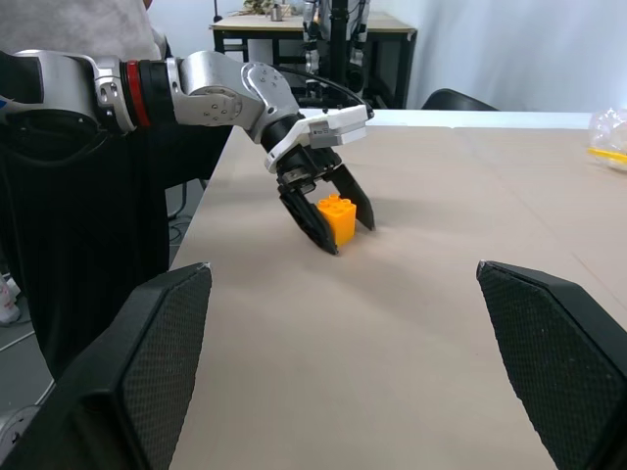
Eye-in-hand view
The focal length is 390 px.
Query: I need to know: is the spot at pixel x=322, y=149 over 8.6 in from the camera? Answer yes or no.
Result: Yes.
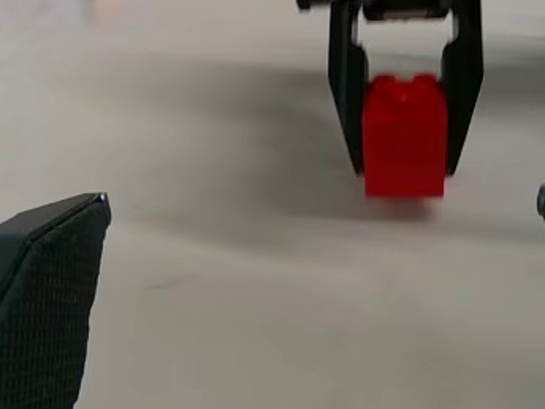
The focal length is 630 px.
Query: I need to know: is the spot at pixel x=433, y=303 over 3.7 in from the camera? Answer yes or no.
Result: Yes.
